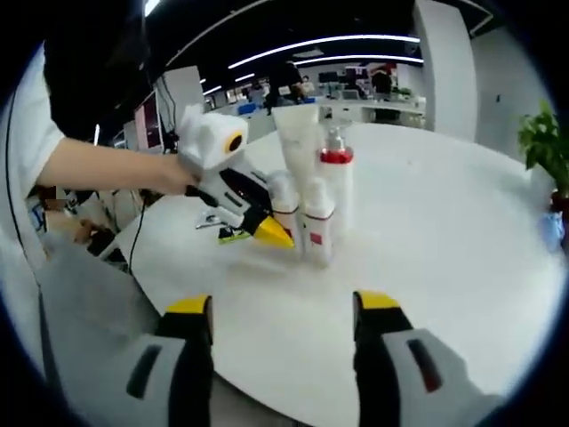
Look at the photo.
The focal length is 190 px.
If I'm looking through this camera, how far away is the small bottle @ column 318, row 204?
roughly 7in
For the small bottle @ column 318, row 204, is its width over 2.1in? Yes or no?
no
